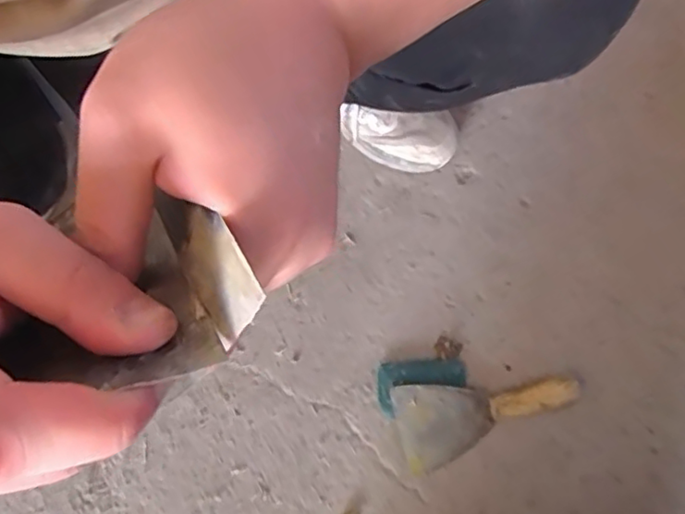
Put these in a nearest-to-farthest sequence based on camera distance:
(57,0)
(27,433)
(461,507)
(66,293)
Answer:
(27,433) → (66,293) → (57,0) → (461,507)

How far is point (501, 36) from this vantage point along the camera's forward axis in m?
0.34

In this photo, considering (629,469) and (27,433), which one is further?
(629,469)

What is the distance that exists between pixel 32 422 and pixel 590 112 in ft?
2.66

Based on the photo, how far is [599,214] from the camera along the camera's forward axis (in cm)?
74.8

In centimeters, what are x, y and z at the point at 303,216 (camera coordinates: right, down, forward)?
(-1.1, -1.2, 17.5)

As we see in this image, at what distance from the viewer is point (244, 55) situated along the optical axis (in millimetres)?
172

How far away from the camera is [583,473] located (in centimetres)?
64.9

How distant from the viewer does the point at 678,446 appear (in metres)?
0.66

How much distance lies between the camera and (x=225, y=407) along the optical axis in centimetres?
67.6

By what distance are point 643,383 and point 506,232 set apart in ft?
0.74

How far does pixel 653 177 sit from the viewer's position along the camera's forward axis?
0.77 m

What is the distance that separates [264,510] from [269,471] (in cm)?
3.9

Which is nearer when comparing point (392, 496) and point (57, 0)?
point (57, 0)

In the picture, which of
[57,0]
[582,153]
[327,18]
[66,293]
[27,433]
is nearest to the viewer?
[27,433]

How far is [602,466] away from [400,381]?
23.1 centimetres

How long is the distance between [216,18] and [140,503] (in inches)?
23.65

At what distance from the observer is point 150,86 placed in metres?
0.17

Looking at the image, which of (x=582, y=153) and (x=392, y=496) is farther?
(x=582, y=153)

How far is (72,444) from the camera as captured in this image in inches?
5.38

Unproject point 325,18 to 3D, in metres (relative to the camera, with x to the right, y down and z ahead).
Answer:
(-0.005, -0.075, 0.191)

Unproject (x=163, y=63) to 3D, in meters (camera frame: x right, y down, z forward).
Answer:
(-0.050, -0.054, 0.169)

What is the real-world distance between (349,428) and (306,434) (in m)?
0.05
